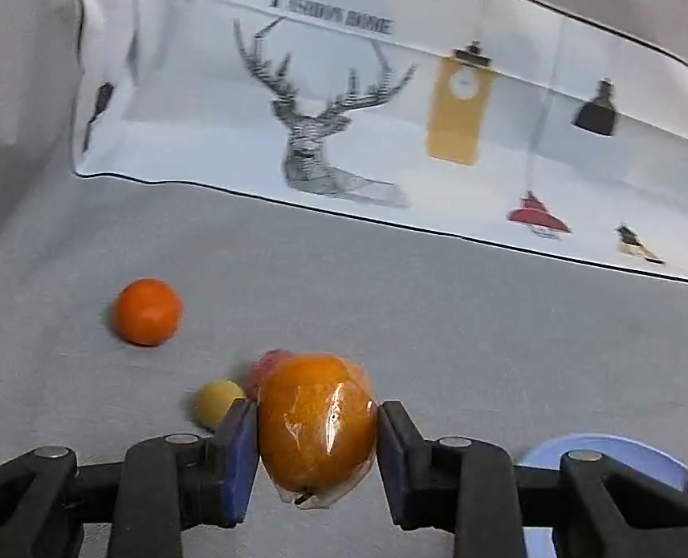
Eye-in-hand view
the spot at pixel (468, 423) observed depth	35.0 cm
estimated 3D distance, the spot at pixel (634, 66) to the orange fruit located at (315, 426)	65.1 cm
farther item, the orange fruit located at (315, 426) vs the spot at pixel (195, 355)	the spot at pixel (195, 355)
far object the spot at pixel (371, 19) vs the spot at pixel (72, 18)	the spot at pixel (371, 19)
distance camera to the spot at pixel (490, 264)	52.1 cm
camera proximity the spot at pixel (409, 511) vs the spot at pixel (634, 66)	the spot at pixel (409, 511)
